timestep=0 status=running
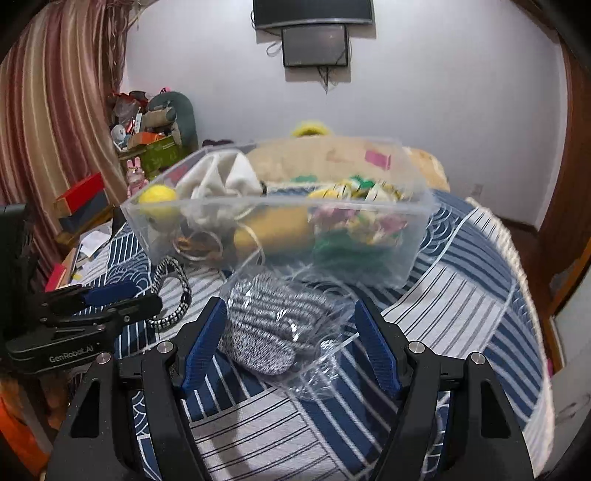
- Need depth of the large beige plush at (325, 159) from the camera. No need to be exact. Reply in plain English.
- Maybe 0.26 m.
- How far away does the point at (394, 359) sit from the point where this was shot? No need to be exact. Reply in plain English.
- That's 0.07 m.
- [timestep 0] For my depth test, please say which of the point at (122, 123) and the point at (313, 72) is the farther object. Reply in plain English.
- The point at (122, 123) is farther.
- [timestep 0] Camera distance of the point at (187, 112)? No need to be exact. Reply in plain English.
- The camera is 1.35 m from the point at (187, 112).
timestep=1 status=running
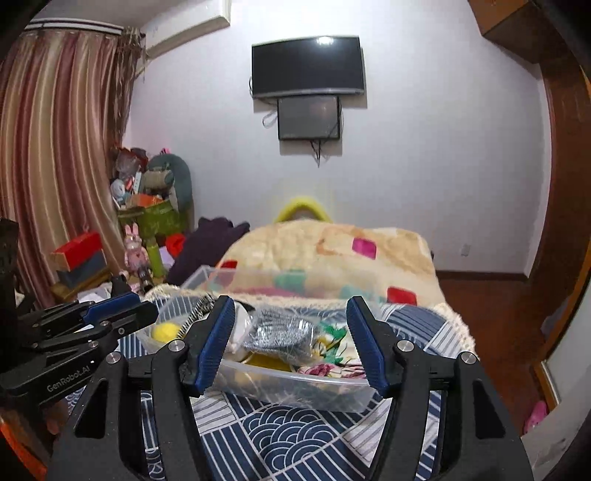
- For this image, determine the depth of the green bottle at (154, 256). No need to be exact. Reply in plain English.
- Depth: 0.95 m.
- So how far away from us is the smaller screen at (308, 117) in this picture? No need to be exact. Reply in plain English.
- Close to 1.24 m.
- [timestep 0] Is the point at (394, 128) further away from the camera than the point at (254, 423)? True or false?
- true
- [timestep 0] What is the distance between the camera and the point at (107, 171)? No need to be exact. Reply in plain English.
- Depth: 1.25 m.
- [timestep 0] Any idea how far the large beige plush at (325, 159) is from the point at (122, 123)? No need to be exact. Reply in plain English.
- Around 1.99 m, point to point.
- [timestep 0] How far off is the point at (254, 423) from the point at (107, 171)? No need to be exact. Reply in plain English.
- They're about 1.88 m apart.
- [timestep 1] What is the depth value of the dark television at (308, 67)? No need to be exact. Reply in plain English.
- The depth is 1.10 m.
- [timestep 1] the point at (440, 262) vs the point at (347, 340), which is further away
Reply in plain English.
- The point at (440, 262).
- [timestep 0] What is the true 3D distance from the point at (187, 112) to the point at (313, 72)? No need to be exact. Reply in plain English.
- roughly 0.93 m
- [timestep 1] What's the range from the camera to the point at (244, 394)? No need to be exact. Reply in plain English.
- Estimated at 0.20 m.
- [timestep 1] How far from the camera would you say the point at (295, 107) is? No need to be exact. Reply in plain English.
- It's about 1.23 m away.
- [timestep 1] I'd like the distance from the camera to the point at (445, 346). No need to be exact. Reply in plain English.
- 0.21 m from the camera.
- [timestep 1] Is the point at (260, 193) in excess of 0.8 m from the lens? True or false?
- true
